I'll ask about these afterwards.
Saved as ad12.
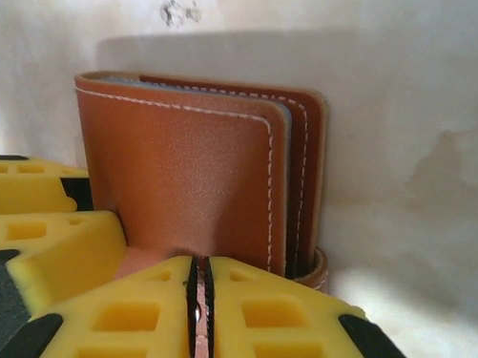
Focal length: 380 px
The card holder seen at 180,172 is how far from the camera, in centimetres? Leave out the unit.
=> 9.4
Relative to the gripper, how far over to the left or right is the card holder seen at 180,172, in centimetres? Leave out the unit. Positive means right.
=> -0.5
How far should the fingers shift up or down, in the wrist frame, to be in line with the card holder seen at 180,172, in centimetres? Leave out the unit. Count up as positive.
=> 2.2
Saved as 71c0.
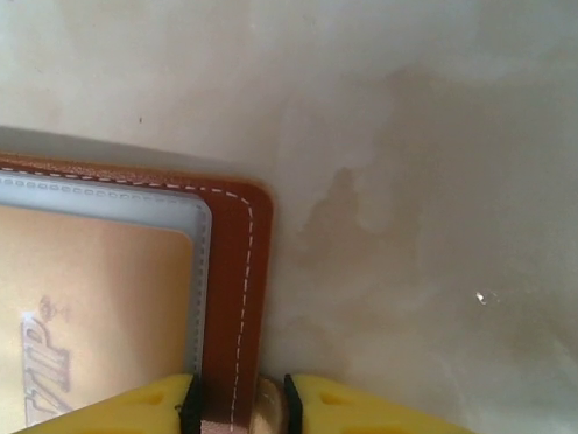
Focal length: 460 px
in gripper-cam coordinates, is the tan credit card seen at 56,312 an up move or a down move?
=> up
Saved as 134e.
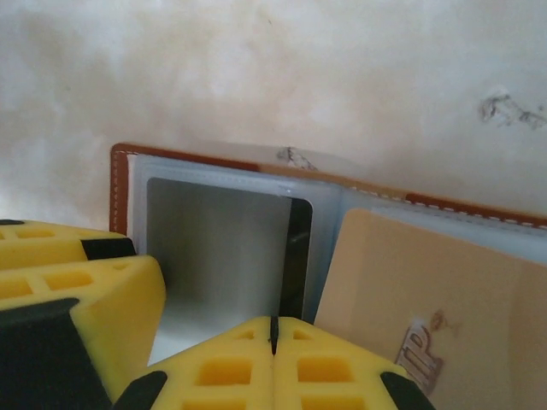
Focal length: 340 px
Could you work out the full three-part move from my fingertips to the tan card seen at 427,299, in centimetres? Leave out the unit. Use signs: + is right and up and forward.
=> 3.3, 2.2, -1.1
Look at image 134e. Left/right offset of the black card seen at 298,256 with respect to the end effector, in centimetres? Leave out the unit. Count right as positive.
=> 0.7
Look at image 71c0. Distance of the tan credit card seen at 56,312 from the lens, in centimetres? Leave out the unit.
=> 9.1
